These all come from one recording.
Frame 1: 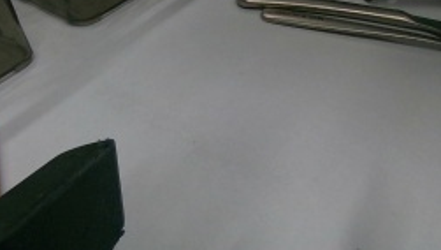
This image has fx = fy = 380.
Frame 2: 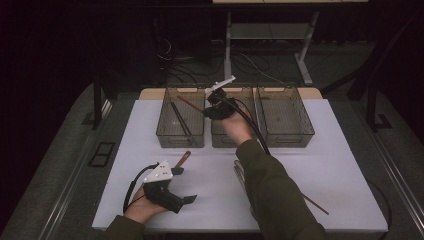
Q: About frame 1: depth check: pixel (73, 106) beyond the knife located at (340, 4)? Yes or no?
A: no
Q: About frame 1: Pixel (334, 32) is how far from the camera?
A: around 9.1 inches
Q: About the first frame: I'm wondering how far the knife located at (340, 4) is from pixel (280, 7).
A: around 1.6 inches
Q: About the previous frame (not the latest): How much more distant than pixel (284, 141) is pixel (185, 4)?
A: around 2.9 inches
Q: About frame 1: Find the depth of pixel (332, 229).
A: around 5.7 inches
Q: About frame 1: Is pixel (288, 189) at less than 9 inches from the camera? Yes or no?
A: yes
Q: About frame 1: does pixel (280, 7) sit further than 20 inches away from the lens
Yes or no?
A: no
